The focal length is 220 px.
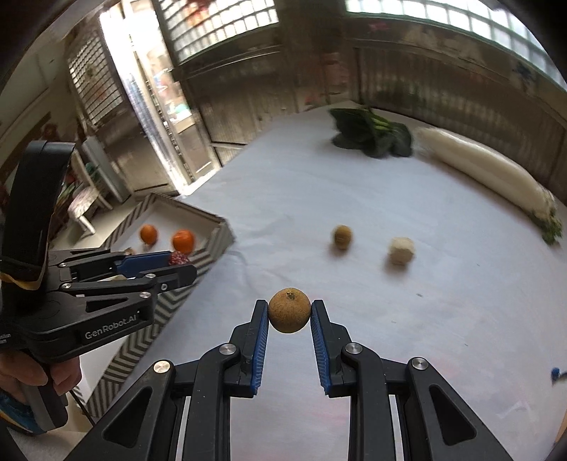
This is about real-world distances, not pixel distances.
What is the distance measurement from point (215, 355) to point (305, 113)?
61.2 centimetres

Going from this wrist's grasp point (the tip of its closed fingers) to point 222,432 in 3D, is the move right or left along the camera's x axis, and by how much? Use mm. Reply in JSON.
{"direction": "left", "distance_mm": 18}

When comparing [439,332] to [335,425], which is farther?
[439,332]

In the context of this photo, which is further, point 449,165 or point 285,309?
point 449,165

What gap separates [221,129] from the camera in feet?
3.06

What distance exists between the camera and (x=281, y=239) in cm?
26.1

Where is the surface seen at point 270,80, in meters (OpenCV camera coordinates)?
(-0.047, -0.575, 0.571)

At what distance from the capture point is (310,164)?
1.149 ft

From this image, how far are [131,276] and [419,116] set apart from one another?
2.141ft

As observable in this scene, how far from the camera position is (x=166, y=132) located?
1496 millimetres

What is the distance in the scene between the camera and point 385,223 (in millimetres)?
245

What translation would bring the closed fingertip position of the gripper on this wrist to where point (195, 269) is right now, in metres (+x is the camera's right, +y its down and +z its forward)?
(-0.075, -0.022, 0.040)

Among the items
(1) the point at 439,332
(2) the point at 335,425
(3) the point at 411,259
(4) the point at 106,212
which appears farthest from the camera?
(4) the point at 106,212

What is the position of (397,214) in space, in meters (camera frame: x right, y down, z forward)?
(0.143, -0.047, 0.250)

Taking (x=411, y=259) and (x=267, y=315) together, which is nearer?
(x=267, y=315)

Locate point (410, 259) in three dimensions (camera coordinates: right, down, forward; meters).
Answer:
(0.129, 0.008, 0.198)

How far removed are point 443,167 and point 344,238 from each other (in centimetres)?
26.3

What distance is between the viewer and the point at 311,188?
1.018 ft

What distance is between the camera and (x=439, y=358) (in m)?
0.14

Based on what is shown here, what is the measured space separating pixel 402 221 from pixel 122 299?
0.936 ft

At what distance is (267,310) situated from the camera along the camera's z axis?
0.12 m

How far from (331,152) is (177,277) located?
33.7cm

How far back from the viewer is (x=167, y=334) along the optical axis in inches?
8.25

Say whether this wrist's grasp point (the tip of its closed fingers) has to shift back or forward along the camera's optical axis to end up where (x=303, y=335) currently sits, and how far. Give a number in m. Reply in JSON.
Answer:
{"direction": "forward", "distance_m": 0.059}

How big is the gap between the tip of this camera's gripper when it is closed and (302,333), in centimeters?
7.3

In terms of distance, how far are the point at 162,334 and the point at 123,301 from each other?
145 millimetres

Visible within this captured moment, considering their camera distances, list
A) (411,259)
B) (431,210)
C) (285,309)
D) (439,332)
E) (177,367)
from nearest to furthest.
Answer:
(177,367) → (285,309) → (439,332) → (411,259) → (431,210)
